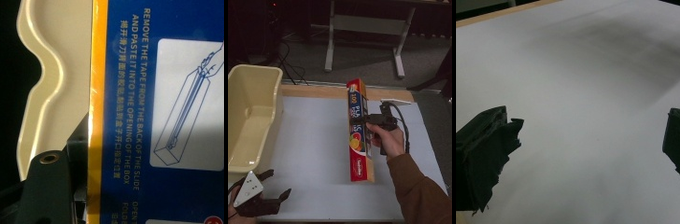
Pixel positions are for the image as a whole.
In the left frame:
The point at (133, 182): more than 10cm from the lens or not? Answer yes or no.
No
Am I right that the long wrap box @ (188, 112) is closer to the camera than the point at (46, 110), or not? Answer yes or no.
Yes
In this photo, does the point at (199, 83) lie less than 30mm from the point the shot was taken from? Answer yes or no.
No
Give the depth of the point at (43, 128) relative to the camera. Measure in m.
0.345m
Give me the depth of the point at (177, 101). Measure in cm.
6.5cm
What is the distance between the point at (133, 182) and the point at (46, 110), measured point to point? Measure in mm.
289mm
